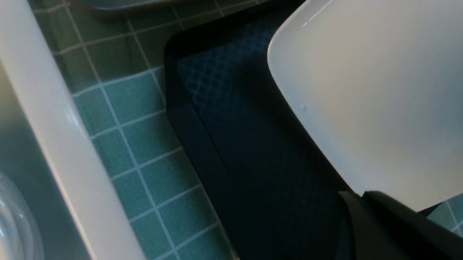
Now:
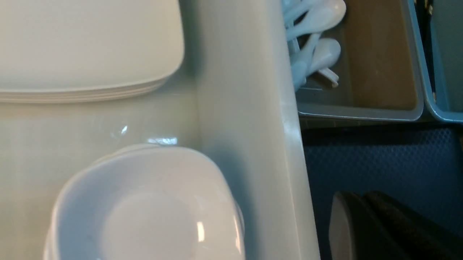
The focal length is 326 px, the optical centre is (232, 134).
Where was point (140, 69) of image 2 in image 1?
out of view
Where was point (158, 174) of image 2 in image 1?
out of view
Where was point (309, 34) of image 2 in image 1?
out of view
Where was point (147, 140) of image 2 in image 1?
out of view
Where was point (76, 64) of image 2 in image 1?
out of view
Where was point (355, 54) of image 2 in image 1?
out of view
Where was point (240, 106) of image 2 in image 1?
out of view
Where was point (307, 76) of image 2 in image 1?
out of view
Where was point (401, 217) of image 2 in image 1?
on the gripper
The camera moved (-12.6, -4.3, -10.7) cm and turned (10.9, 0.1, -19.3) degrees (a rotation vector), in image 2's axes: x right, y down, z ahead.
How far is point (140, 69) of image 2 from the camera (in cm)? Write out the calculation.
Match in image 1: out of view, so can't triangulate
Depth by eye ≈ 29.2 cm
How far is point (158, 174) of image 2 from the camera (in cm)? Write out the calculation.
Match in image 1: out of view, so can't triangulate
Depth by eye ≈ 24.1 cm
